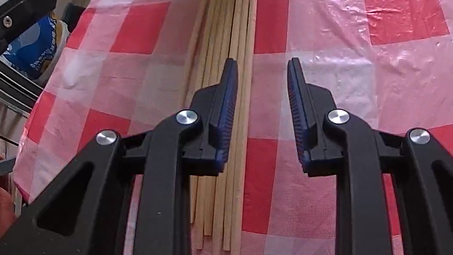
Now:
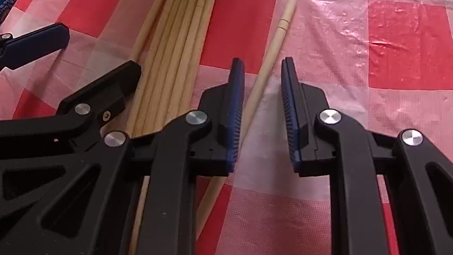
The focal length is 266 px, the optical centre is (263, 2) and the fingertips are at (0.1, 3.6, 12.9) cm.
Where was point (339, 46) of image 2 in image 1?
[343, 19]
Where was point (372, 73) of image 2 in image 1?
[372, 34]
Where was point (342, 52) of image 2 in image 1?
[346, 24]
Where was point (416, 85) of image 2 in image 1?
[411, 37]
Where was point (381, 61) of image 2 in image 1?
[378, 24]
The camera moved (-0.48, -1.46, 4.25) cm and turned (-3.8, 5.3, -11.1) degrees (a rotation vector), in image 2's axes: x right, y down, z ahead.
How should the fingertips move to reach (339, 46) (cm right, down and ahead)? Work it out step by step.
Same point in image 1: (343, 19)
Lens distortion: small
Without the rotation = (343, 19) rotated by (3.8, -5.3, 11.1) degrees = (314, 14)
Shift in y = 14 − 46 = -32 px
Pixels from centre = 14 − 2 = 12 px
Depth = (focal length × move down − pixels from centre × move ahead) / shift = (266 × (-1.46) − 12 × 4.25) / (-32) = (-388.36 − 51) / (-32) = -439.36 / (-32) = 13.7 cm
Right of the camera ≈ 4.1 cm
Down from the camera ≈ 2.3 cm
From the fingertips = (right, down, depth) − fingertips = (4.1, 2.3, 13.7) − (0.1, 3.6, 12.9) = (4.0, -1.3, 0.8) cm
Would the fingertips close on that exact spot? maybe
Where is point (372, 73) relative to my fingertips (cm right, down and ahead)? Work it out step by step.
Same point in image 1: (372, 34)
Lens distortion: significant, but it mostly cancels in the depth
Without the rotation = (372, 34) rotated by (3.8, -5.3, 11.1) degrees = (338, 33)
Shift in y = 33 − 73 = -40 px
Pixels from centre = 33 − 2 = 31 px
Depth = (focal length × move down − pixels from centre × move ahead) / shift = (266 × (-1.46) − 31 × 4.25) / (-40) = (-388.36 − 131.75) / (-40) = -520.11 / (-40) = 13.0 cm
Right of the camera ≈ 5.8 cm
Down from the camera ≈ 3.8 cm
From the fingertips = (right, down, depth) − fingertips = (5.8, 3.8, 13.0) − (0.1, 3.6, 12.9) = (5.7, 0.2, 0.1) cm
Would the fingertips close on that exact spot? no
